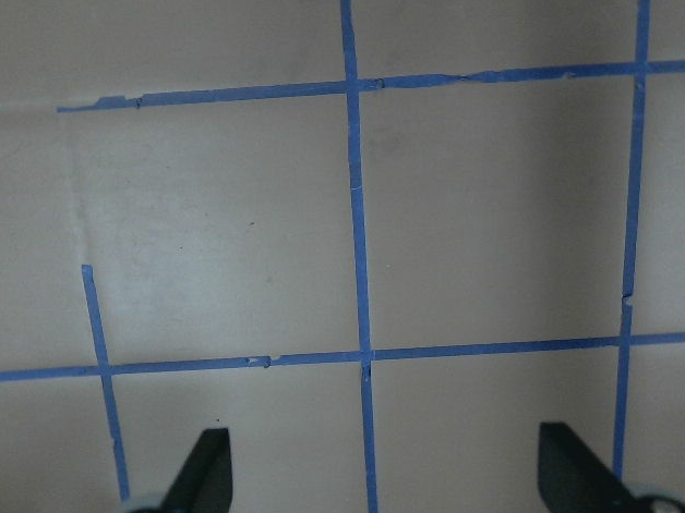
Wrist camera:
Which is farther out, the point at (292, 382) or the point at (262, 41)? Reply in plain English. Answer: The point at (292, 382) is further away.
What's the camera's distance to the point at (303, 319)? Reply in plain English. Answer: I'd estimate 466 millimeters.
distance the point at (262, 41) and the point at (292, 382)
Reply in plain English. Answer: Straight line: 305 millimeters.
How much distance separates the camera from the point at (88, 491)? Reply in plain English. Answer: I'd say 511 millimeters.
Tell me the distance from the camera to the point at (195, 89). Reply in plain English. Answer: 423 millimeters from the camera.
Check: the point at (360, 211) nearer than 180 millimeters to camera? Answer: no
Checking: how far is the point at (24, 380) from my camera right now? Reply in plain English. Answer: Around 485 millimeters.
